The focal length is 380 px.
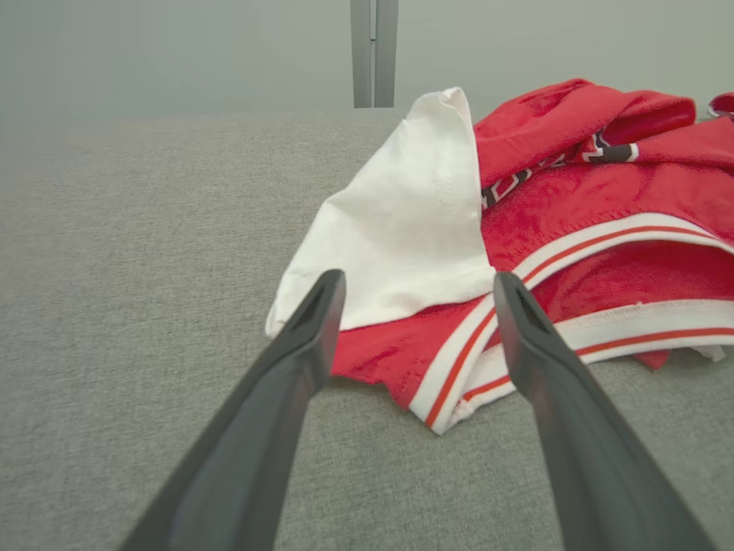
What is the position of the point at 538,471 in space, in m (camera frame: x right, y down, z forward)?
(0.068, 0.078, 0.141)

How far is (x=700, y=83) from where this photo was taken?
77.6 cm

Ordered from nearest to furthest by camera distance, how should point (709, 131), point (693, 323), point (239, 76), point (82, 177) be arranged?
point (693, 323)
point (709, 131)
point (82, 177)
point (239, 76)

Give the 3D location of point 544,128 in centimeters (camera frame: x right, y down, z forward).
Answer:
(9.8, -8.1, 19.3)

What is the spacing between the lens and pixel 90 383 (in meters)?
0.166

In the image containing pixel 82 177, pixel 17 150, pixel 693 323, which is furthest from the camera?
pixel 17 150

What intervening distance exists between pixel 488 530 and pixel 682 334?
0.119 m

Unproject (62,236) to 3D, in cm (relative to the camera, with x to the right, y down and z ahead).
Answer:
(-17.8, -2.3, 23.2)

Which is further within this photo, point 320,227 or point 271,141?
point 271,141

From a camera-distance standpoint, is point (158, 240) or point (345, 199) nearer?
point (345, 199)

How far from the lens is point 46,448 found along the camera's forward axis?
0.149 m

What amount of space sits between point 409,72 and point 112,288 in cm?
63.7

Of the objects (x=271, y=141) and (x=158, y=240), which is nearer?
(x=158, y=240)

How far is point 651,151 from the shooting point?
17.8 cm

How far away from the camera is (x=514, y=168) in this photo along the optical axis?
0.195 meters

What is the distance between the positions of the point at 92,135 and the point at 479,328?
0.373m

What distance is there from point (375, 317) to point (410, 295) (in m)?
0.020

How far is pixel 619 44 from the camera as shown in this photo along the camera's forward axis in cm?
68.4

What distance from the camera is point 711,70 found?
75.7 cm

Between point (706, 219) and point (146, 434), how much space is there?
259mm

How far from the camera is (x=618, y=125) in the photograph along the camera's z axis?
195mm

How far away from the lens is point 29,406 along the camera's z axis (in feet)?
0.523
